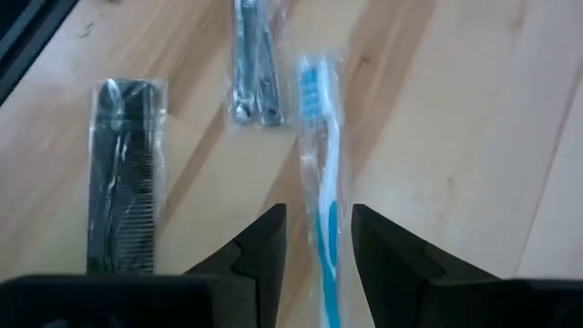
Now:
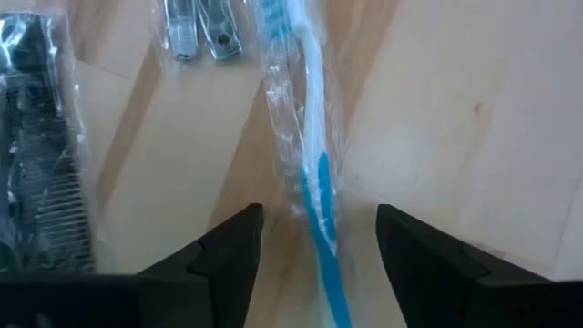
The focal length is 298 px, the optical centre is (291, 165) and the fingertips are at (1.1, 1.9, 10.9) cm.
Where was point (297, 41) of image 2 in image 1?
[324, 122]
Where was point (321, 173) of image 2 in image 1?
[331, 215]
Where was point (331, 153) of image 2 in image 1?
[339, 201]
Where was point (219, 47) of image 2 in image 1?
[267, 116]
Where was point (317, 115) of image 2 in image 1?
[333, 175]
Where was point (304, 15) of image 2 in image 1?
[331, 106]
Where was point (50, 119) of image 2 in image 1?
[141, 153]
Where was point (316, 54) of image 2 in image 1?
[337, 133]
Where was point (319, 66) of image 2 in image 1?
[338, 141]
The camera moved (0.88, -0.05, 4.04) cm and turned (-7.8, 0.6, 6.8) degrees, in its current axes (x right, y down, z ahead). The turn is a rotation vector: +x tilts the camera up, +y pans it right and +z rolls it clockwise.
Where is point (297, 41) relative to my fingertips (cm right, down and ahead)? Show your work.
In image 1: (324, 122)
Lens distortion: small
Without the rotation = (324, 122) rotated by (7.8, -0.6, -6.8) degrees = (314, 76)
Disparity in y = 76 - 41 = 35 px
Pixels from centre = 76 - 165 = -89 px
Depth = (focal length * move down - pixels from centre * move ahead) / disparity = (298 * (-0.05) - (-89) * 4.04) / 35 = (-14.9 - (-359.56)) / 35 = 344.66 / 35 = 9.8 cm
Right of the camera = (x - centre x) * depth / focal length = (297 - 291) * 9.8 / 298 = 0.2 cm
Down from the camera = (y - centre y) * depth / focal length = (41 - 165) * 9.8 / 298 = -4.1 cm
From the fingertips = (right, down, depth) - fingertips = (0.2, -4.1, 9.8) - (1.1, 1.9, 10.9) = (-0.9, -6.0, -1.1) cm
Would the fingertips close on that exact spot? no
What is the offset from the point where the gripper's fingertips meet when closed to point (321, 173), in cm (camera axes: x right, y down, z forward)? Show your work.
In image 1: (331, 215)
Lens distortion: small
Without the rotation = (331, 215) rotated by (7.8, -0.6, -6.8) degrees = (331, 169)
Disparity in x = 331 - 321 = 10 px
Pixels from centre = 331 - 291 = 40 px
Depth = (focal length * move right - pixels from centre * move ahead) / disparity = (298 * 0.88 - 40 * 4.04) / 10 = (262.24 - 161.6) / 10 = 100.64 / 10 = 10.1 cm
Right of the camera = (x - centre x) * depth / focal length = (321 - 291) * 10.1 / 298 = 1.0 cm
Down from the camera = (y - centre y) * depth / focal length = (173 - 165) * 10.1 / 298 = 0.3 cm
From the fingertips = (right, down, depth) - fingertips = (1.0, 0.3, 10.1) - (1.1, 1.9, 10.9) = (-0.1, -1.6, -0.8) cm
Would the fingertips close on that exact spot? maybe
